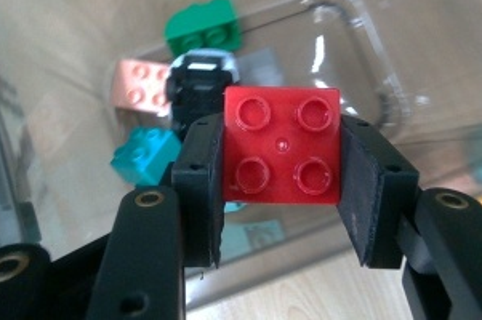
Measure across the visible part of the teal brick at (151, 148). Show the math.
Real span: about 4.1 cm
Edge pixels: (125, 180), (167, 130)
Apparent span = sqrt((167 - 125)^2 + (180 - 130)^2) = 65 px
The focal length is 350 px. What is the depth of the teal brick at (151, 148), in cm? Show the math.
Depth = focal length * real span / apparent span = 350 * 4.1 / 65 = 22.1 cm
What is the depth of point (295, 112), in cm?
10.5
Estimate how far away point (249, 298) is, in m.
0.229
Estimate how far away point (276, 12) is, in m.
0.256
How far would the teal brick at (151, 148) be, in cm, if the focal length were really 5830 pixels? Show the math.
Depth = focal length * real span / apparent span = 5830 * 4.1 / 65 = 367.7 cm
